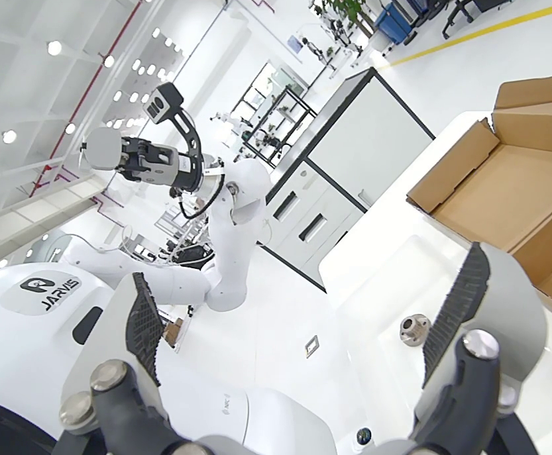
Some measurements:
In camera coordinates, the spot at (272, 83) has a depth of 564.3 centimetres.
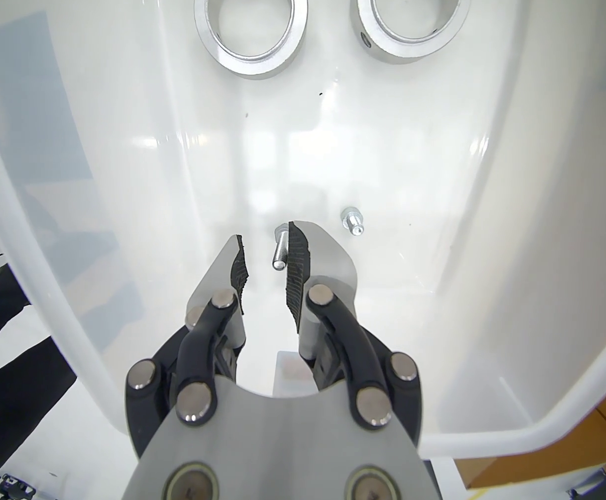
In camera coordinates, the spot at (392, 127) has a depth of 12.7 centimetres.
